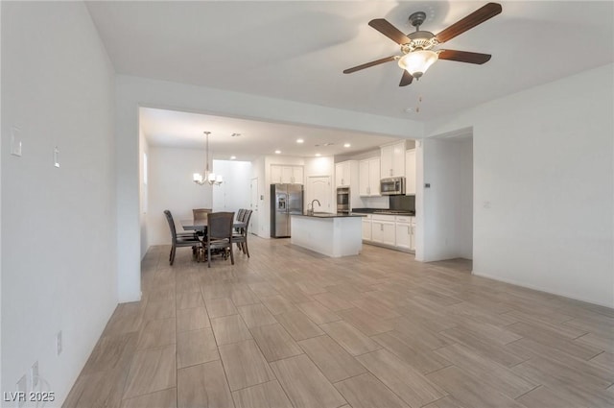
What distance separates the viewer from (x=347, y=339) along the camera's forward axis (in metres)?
2.32

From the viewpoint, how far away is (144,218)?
19.5ft

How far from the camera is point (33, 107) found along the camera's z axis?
129 cm

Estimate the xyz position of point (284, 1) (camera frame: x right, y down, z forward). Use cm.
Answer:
(-17, -152, 200)

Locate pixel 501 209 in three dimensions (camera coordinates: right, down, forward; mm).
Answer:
(2949, 87, 4023)

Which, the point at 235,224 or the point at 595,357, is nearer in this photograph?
the point at 595,357

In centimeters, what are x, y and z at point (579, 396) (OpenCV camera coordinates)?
(169, 119, 164)

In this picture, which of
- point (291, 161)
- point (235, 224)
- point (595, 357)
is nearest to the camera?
point (595, 357)

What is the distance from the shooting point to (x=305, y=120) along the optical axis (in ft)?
13.5

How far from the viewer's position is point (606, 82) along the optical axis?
3.01m

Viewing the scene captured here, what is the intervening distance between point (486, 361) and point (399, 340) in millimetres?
629

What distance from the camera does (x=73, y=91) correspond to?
181cm

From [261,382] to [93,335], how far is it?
1.50 meters

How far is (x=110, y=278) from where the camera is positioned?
284cm

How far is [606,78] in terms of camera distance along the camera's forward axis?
3010 mm

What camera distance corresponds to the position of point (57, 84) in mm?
1549

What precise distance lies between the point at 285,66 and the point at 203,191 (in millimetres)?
5588

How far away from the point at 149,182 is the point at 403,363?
7312 millimetres

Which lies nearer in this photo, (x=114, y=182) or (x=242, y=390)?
(x=242, y=390)

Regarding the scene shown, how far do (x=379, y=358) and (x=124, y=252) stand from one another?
2957 mm

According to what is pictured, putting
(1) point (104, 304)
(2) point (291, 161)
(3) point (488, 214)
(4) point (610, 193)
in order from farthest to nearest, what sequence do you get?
(2) point (291, 161)
(3) point (488, 214)
(4) point (610, 193)
(1) point (104, 304)

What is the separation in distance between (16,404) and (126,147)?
268 centimetres

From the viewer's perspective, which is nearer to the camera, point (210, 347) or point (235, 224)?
point (210, 347)
